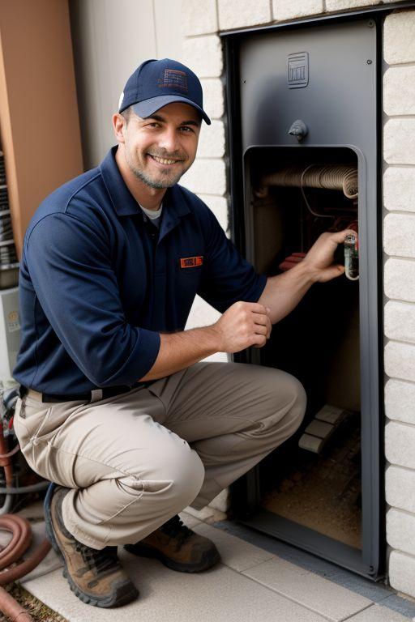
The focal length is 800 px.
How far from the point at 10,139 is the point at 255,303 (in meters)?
1.35

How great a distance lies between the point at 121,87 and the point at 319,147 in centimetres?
98

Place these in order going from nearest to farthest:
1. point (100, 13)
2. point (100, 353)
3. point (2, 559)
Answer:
point (100, 353) → point (2, 559) → point (100, 13)

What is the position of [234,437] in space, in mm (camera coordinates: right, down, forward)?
(93, 435, 2758)

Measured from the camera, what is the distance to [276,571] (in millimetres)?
2691

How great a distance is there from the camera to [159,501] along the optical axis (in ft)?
7.79

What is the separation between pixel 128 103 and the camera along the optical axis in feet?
8.12

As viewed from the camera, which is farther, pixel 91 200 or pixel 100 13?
pixel 100 13

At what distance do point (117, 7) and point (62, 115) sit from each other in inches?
19.8

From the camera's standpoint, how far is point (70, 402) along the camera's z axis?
255 cm

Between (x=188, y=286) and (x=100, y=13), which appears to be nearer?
(x=188, y=286)

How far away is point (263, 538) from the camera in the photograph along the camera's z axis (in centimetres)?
295

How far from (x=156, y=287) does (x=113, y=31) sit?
123cm

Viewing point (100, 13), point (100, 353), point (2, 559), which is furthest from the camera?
point (100, 13)

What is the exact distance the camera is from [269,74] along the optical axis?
8.43ft

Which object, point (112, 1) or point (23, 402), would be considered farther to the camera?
point (112, 1)

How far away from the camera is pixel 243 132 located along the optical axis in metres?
2.71

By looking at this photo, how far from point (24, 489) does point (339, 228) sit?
155cm

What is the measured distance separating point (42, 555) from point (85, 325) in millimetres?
971

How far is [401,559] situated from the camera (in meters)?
2.50

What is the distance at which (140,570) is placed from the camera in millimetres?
2713

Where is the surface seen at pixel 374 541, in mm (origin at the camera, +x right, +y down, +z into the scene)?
(538, 745, 2596)

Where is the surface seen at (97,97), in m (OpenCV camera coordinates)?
(-0.46, -0.90, 3.38)
